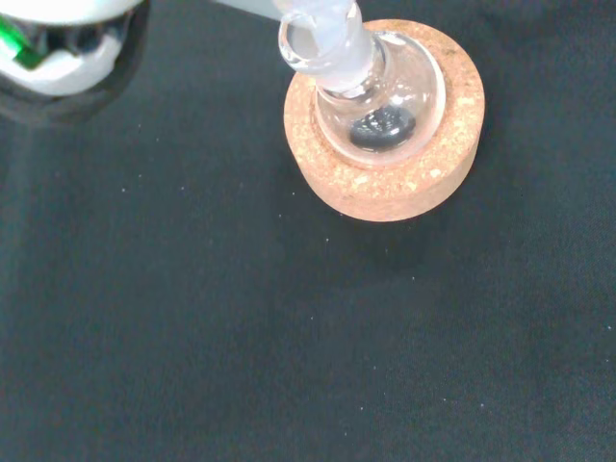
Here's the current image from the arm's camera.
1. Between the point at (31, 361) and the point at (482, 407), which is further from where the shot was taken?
point at (31, 361)
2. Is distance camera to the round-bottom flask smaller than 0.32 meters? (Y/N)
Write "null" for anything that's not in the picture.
Y
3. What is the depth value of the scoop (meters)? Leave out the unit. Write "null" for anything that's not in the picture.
null
